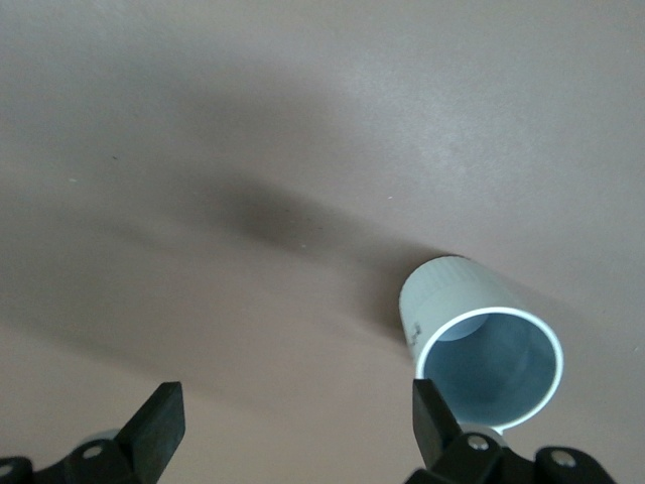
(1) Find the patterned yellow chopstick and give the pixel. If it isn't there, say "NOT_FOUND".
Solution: NOT_FOUND
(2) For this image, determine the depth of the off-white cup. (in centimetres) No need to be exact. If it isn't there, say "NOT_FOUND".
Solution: 29
